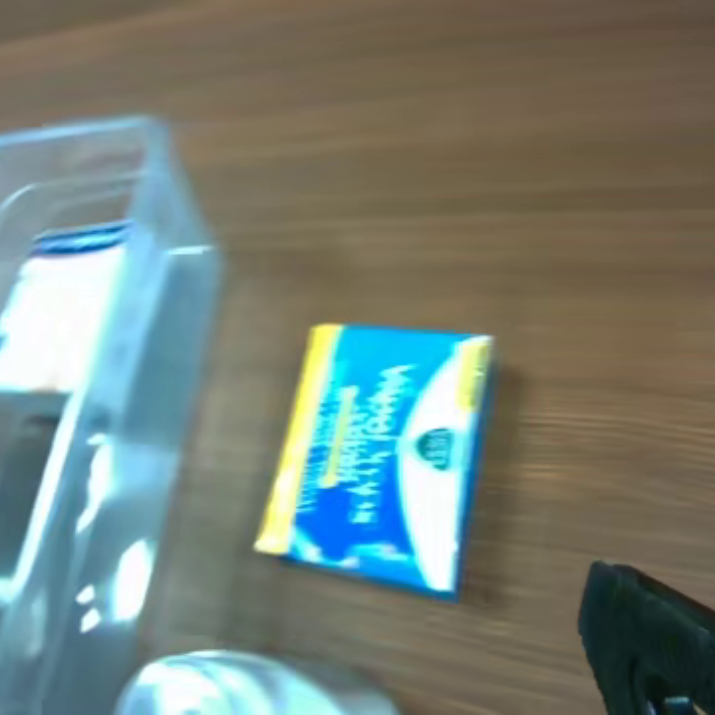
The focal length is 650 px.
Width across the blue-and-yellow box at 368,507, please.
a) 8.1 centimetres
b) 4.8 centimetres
a
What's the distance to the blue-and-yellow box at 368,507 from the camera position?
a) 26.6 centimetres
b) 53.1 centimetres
a
